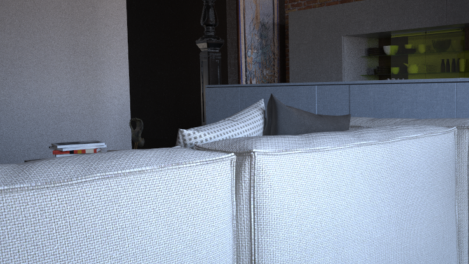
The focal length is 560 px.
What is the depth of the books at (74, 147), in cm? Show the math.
Edges: (48, 147), (105, 145)
Real size ≈ 33.6 cm
Size in the image = sqrt((105 - 48)^2 + (147 - 145)^2) = 57 px
Depth = focal length * real size / size in the image = 560 * 33.6 / 57 = 330.1 cm
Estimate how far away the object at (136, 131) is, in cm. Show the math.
Edges: (135, 117), (138, 148)
Real size ≈ 19.8 cm
Size in the image = sqrt((138 - 135)^2 + (148 - 117)^2) = 31 px
Depth = focal length * real size / size in the image = 560 * 19.8 / 31 = 357.7 cm
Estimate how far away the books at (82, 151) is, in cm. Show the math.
Edges: (52, 152), (105, 149)
Real size ≈ 31.2 cm
Size in the image = sqrt((105 - 52)^2 + (152 - 149)^2) = 53 px
Depth = focal length * real size / size in the image = 560 * 31.2 / 53 = 329.7 cm
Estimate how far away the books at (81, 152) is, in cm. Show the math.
Edges: (52, 153), (102, 151)
Real size ≈ 29.5 cm
Size in the image = sqrt((102 - 52)^2 + (153 - 151)^2) = 50 px
Depth = focal length * real size / size in the image = 560 * 29.5 / 50 = 330.4 cm
